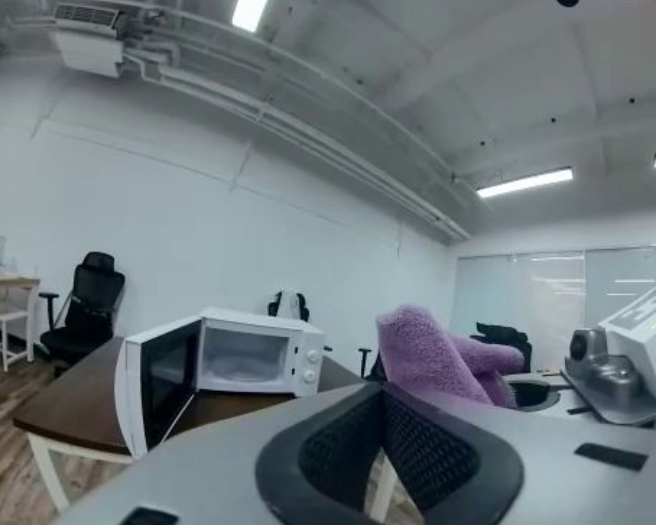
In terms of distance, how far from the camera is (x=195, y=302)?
2.121 meters

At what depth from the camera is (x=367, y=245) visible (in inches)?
123.79

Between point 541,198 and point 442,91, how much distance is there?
241.5cm

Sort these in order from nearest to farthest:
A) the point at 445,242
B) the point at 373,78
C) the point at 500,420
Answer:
the point at 500,420
the point at 373,78
the point at 445,242

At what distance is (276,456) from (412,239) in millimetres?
3835

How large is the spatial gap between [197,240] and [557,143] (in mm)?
4454

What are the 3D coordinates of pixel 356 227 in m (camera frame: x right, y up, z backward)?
(0.390, 0.497, -3.080)

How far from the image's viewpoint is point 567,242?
2.061 metres

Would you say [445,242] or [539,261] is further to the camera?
[445,242]

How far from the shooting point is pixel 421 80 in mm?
1988

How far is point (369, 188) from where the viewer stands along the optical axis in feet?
10.641

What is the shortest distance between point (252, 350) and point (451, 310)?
379.7 centimetres

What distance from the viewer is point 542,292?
2266mm

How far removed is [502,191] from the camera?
87.44 inches

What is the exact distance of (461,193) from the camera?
341.0cm

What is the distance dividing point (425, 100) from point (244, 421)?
3410 millimetres

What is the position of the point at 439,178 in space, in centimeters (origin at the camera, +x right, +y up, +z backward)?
(173.5, 138.7, -308.3)

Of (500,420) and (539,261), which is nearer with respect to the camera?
(500,420)

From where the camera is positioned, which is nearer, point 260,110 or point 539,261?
point 260,110

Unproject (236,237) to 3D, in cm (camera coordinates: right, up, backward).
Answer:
(-99.4, 26.7, -237.2)

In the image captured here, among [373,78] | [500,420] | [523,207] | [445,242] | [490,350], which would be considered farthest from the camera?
[445,242]

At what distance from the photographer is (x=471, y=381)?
0.279 ft

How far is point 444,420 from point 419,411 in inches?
0.48
